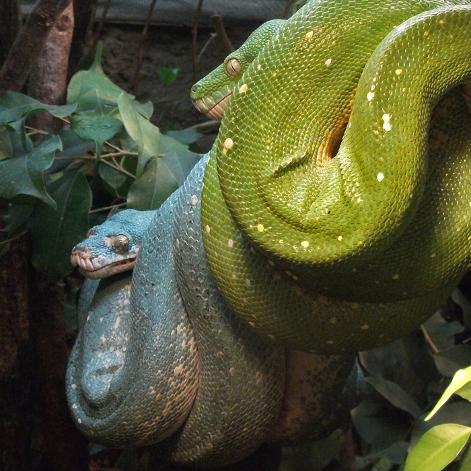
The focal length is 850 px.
I want to know how far the green leaf at 60,224 is from the camera. Use a full sentence.

Looking through the camera, the green leaf at 60,224 is about 0.558 m away.

Pixel 435,330 or pixel 388,278: which one is farther away from the camera? Use a full sentence.

In terms of distance to the camera, between pixel 435,330 and pixel 388,278 the larger belongs to pixel 435,330.

Checking: how far is pixel 435,330 from the green leaf at 60,224? Use a full sentence.

The Euclidean distance from pixel 435,330 to the green leaf at 60,224 measures 0.278 m.

